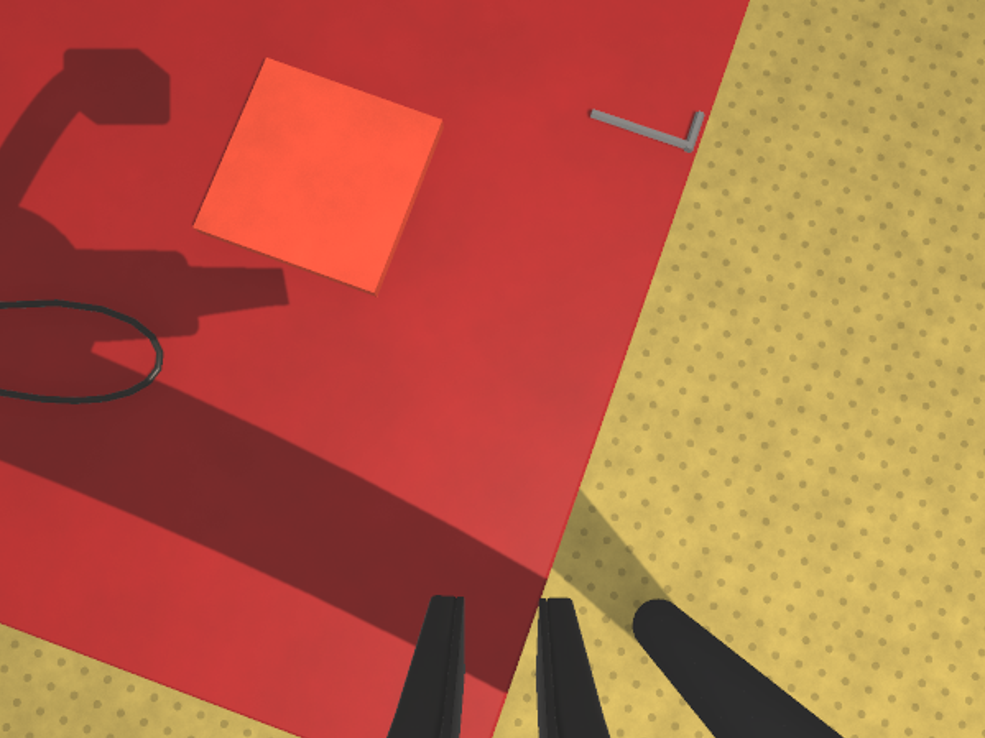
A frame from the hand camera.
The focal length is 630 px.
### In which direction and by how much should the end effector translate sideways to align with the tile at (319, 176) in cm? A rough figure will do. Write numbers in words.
left: ten centimetres

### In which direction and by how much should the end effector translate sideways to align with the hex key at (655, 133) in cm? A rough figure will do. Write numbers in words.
right: eight centimetres

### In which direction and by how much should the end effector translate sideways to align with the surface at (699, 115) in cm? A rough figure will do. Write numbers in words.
right: eleven centimetres

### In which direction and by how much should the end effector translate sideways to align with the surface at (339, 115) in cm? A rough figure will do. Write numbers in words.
left: nine centimetres

